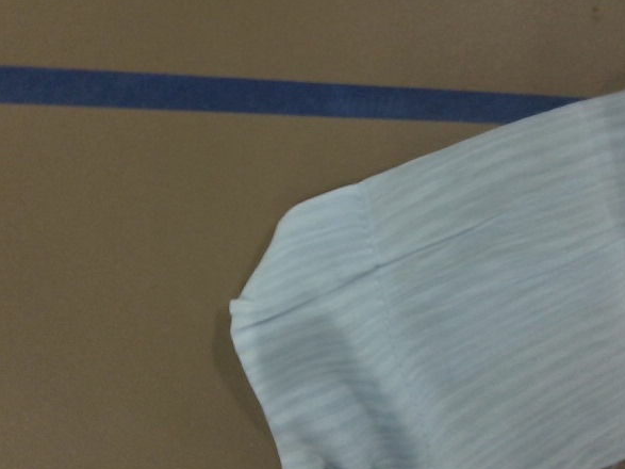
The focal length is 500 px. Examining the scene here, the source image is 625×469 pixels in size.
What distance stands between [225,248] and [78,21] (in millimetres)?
74

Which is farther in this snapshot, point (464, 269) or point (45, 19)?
point (464, 269)

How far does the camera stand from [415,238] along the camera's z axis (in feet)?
0.51

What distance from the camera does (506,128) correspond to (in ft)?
0.52

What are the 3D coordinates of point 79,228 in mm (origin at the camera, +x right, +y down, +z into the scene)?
(-65, -2, 141)

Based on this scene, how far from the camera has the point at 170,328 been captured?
0.479 ft

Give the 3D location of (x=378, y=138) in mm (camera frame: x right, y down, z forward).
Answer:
(20, -30, 154)

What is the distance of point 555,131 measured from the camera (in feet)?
0.53

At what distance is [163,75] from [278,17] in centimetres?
3.7

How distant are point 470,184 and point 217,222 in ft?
0.26

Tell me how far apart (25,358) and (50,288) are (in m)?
0.02

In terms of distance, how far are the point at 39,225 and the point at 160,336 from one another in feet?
0.15

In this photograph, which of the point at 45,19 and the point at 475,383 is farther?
the point at 475,383

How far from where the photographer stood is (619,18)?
16.5 centimetres

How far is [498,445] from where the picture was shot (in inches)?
6.40

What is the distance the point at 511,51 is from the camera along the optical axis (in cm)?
15.9

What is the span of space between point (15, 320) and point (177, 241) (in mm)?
49

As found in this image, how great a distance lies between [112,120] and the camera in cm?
14.1

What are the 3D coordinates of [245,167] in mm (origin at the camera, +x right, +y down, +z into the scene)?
(-20, -20, 147)

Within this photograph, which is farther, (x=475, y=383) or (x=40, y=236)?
(x=475, y=383)

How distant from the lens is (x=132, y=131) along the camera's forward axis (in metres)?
0.14
